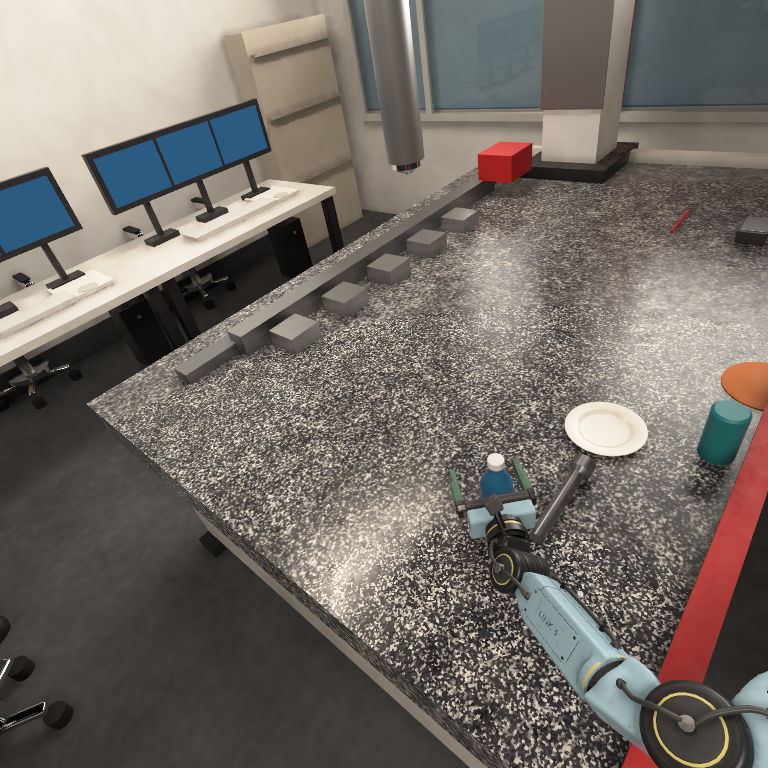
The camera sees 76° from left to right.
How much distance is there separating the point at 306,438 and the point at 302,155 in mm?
3429

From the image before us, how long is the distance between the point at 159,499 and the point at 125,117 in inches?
100.18

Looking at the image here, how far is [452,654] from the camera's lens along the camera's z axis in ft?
2.73

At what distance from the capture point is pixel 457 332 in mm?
1567

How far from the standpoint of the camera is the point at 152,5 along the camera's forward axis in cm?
312.2

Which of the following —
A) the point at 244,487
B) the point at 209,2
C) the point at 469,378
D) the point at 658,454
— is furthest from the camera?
the point at 209,2

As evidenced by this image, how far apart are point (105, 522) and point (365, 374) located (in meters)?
1.60

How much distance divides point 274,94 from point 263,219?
56.00 inches

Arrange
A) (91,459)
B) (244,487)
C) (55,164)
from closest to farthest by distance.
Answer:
(244,487), (91,459), (55,164)

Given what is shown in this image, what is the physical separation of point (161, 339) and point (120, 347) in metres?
0.58

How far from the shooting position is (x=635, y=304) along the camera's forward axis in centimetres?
152.7

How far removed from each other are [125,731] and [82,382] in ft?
7.66

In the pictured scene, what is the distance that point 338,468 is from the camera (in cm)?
120.0

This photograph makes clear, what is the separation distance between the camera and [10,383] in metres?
3.10

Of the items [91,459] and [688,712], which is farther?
[91,459]

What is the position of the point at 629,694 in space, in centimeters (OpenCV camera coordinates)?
(26.4, 33.4, 52.6)

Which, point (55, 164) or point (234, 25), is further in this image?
point (234, 25)

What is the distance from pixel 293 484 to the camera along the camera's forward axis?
118.4cm

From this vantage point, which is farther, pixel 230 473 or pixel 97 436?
pixel 97 436

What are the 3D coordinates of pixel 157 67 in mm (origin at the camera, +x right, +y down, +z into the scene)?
(-1509, -2109, 3254)

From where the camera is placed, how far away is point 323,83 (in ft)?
12.99

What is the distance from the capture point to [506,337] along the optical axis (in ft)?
4.93

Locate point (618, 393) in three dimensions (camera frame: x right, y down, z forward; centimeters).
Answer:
(59.6, 2.4, 124.2)
